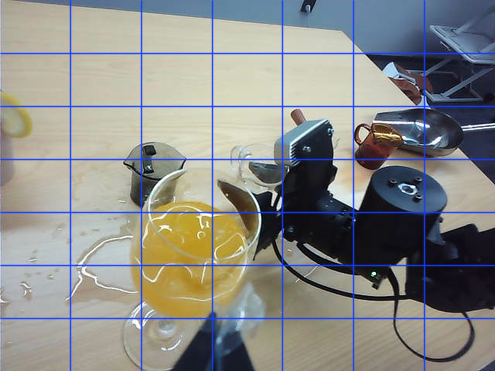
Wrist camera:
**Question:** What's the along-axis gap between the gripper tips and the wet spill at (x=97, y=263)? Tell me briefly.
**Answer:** The wet spill at (x=97, y=263): 21.2cm.

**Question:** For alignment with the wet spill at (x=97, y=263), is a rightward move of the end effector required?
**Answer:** no

